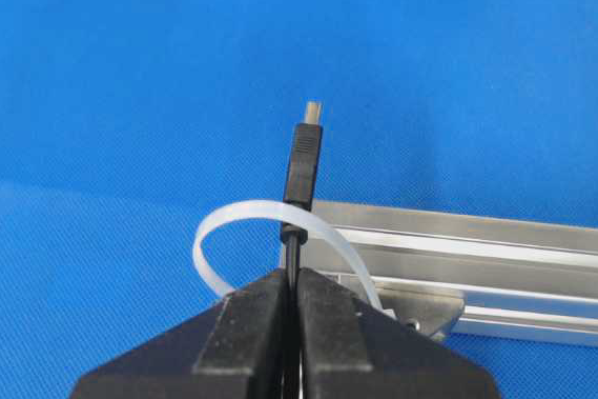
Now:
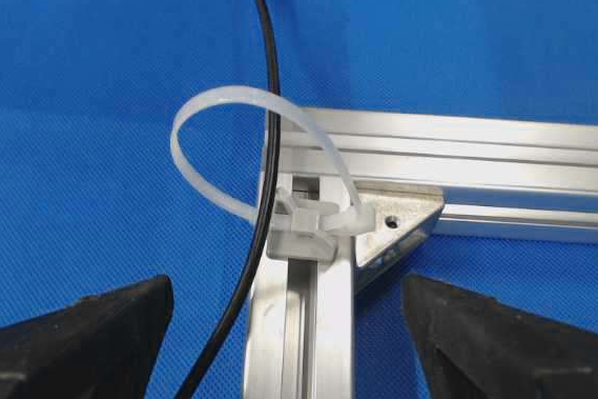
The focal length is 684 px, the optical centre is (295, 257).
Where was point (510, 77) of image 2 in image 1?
[528, 169]
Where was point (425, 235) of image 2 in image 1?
[442, 335]
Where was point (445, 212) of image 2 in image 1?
[466, 312]
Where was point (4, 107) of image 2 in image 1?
[20, 183]
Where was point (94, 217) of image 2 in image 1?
[105, 301]
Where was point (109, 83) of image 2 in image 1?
[127, 162]
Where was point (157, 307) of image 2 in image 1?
on the gripper
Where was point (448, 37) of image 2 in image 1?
[466, 126]
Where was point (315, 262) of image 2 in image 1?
hidden
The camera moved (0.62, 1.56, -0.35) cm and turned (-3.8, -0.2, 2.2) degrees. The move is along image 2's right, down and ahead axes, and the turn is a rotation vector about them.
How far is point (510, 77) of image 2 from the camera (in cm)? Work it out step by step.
In image 1: (528, 169)
Lens distortion: small
Without the rotation = (528, 169) rotated by (3.8, 0.2, -2.2) degrees = (529, 113)
Shift in y = 113 - 77 = 36 px
Pixels from centre = 113 - 257 = -144 px
Depth = (focal length * move down - pixels from centre * move ahead) / shift = (684 * 1.56 - (-144) * (-0.35)) / 36 = (1067.04 - 50.4) / 36 = 1016.64 / 36 = 28.2 cm
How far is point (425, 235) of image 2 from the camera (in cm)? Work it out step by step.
In image 1: (442, 335)
Lens distortion: small
Without the rotation = (442, 335) rotated by (3.8, 0.2, -2.2) degrees = (446, 284)
Shift in y = 284 - 235 = 49 px
Pixels from centre = 284 - 257 = 27 px
Depth = (focal length * move down - pixels from centre * move ahead) / shift = (684 * 1.56 - 27 * (-0.35)) / 49 = (1067.04 - (-9.45)) / 49 = 1076.49 / 49 = 22.0 cm
